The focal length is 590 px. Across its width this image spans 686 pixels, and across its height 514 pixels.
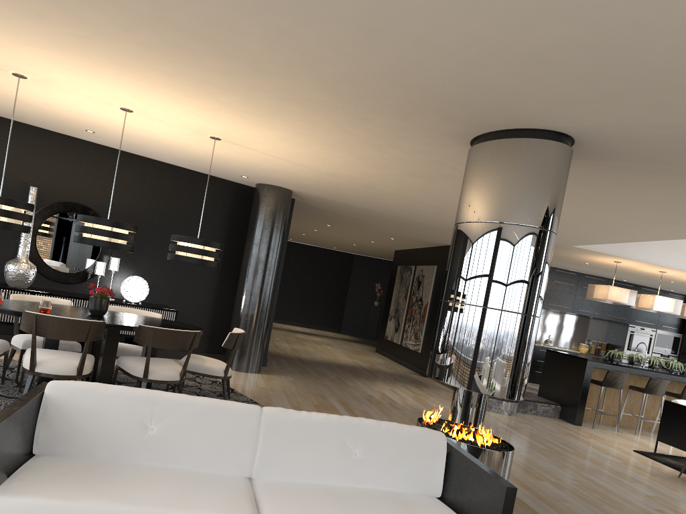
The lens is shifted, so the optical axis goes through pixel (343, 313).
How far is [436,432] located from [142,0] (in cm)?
274

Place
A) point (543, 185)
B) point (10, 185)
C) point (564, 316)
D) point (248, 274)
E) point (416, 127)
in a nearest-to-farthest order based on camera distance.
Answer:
point (543, 185), point (416, 127), point (10, 185), point (248, 274), point (564, 316)

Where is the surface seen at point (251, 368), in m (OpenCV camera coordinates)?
(-1.33, 0.80, 8.62)

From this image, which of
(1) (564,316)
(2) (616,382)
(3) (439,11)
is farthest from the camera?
(1) (564,316)

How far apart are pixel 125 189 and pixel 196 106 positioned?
3.40m

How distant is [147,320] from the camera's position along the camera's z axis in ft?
19.7

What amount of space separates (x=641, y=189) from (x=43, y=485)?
4.96m

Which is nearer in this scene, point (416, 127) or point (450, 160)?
point (416, 127)

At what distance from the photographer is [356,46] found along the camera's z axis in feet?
10.5

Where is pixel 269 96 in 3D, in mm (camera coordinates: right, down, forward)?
(-541, -1605, 4358)

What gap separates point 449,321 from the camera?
14.3 feet

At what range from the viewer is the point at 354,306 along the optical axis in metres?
20.0

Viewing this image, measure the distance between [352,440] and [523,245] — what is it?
1.95 metres

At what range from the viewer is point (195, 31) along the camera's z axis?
3.40 meters

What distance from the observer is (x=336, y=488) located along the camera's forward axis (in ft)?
9.20

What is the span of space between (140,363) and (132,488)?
10.9 ft

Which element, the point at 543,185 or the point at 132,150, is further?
the point at 132,150

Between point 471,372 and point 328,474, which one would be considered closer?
point 328,474

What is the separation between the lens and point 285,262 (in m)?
19.5

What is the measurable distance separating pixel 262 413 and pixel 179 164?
6.24 meters

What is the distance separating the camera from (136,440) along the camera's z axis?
8.71ft

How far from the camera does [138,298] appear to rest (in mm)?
7720

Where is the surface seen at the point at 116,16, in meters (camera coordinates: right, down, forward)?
(-1.30, -1.71, 3.40)
